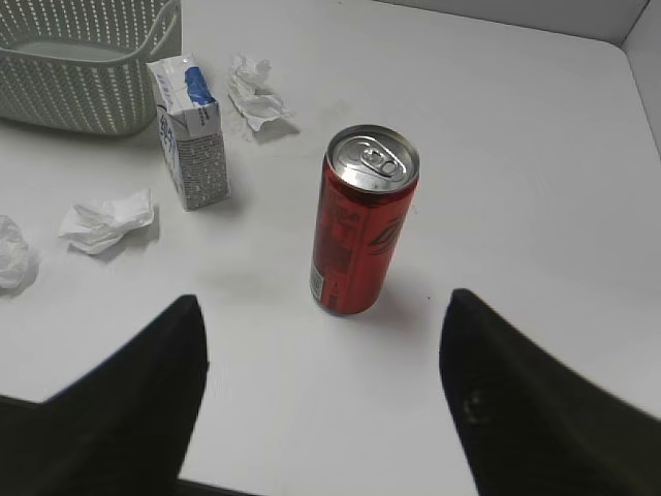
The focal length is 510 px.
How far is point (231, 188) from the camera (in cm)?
45.0
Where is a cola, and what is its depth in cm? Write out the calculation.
Pixel: (363, 225)
Edge pixels: (316, 215), (402, 226)
Span in the image = sqrt((402 - 316)^2 + (226 - 215)^2) = 87 px
Real span: about 5.2 cm
Depth = focal length * real span / span in the image = 510 * 5.2 / 87 = 30.5 cm
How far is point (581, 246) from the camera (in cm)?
43.4
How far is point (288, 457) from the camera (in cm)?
31.1
